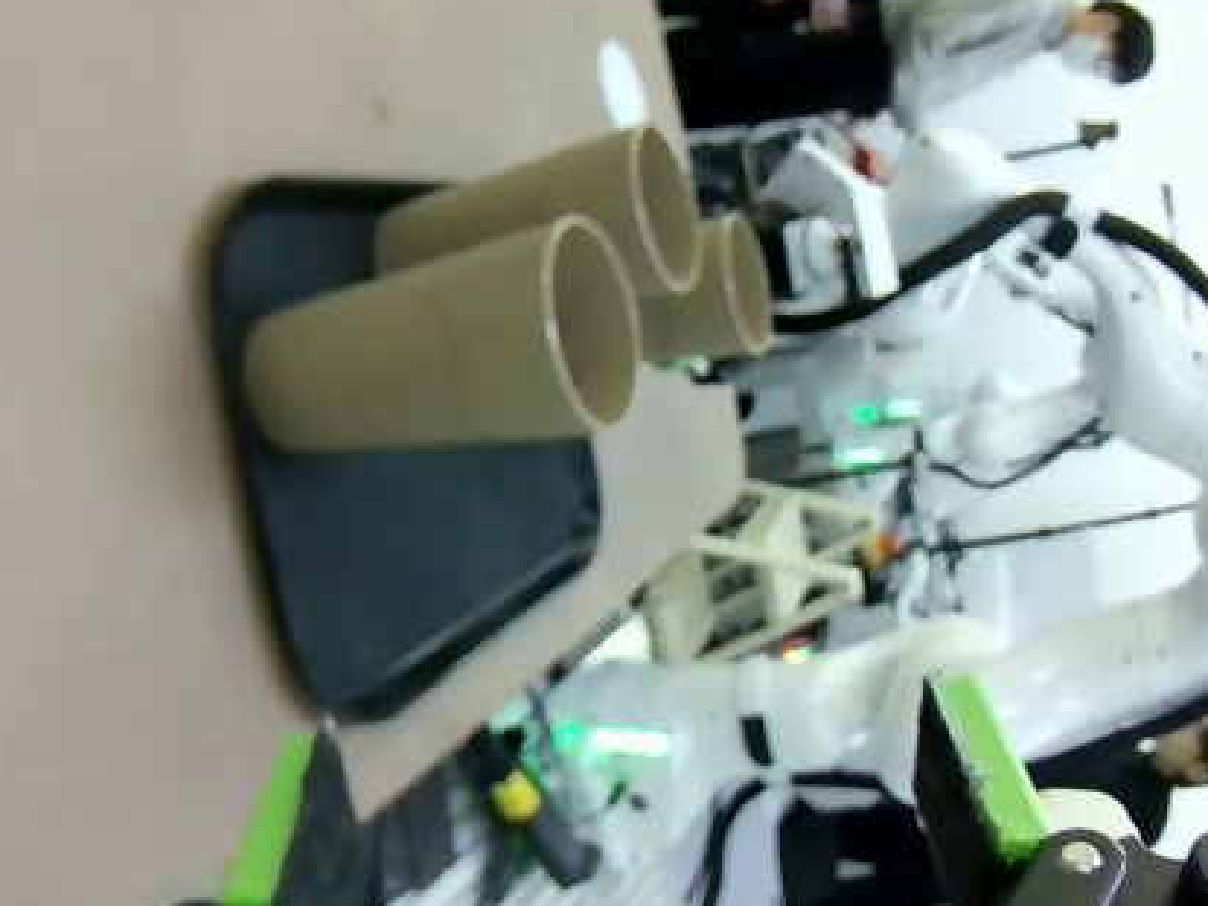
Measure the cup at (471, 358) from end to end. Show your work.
Actual span ~ 17.3 cm
Endpoints: (260, 427), (634, 306)
Span in pixels = sqrt((634 - 260)**2 + (427 - 306)**2) = 393 px
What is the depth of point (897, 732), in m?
0.900
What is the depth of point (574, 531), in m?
0.730
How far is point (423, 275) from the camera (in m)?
0.421
